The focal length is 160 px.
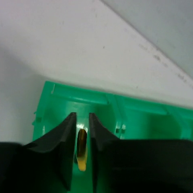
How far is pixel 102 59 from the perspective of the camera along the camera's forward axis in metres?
0.298

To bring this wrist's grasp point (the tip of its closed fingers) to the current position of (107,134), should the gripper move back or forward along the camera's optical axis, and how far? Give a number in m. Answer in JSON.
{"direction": "back", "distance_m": 0.059}

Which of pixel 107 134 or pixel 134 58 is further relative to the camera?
pixel 134 58

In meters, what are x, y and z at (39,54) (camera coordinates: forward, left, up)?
(0.264, 0.098, 0.072)

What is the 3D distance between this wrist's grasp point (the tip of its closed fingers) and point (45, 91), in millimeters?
102

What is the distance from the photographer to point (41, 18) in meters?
0.264

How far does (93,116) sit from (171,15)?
0.221 m

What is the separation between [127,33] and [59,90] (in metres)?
0.180

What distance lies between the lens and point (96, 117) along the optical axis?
0.420 feet

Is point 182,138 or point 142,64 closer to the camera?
point 182,138

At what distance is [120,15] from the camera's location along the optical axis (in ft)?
0.993

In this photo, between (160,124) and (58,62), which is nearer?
(58,62)

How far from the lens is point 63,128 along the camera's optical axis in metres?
0.099

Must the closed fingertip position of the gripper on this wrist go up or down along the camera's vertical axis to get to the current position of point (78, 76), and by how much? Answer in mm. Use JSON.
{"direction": "up", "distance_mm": 55}

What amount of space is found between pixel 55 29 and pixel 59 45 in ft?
0.096

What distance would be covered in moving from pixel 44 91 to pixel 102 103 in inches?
3.60

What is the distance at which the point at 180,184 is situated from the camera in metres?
0.029

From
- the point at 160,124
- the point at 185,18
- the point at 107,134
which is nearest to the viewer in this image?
the point at 107,134

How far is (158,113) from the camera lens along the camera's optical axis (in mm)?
287

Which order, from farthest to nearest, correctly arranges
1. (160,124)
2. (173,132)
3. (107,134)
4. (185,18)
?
1. (160,124)
2. (173,132)
3. (185,18)
4. (107,134)

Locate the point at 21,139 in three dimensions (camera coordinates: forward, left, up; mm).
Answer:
(258, 126, -73)

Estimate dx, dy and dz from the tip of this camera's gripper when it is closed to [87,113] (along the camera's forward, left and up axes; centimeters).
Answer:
(13.7, 0.2, -1.3)

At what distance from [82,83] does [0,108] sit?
0.472 ft

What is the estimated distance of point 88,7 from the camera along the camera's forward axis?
0.944ft

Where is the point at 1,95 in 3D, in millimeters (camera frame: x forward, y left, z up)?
(248, 156, 1)

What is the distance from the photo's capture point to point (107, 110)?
0.850 ft
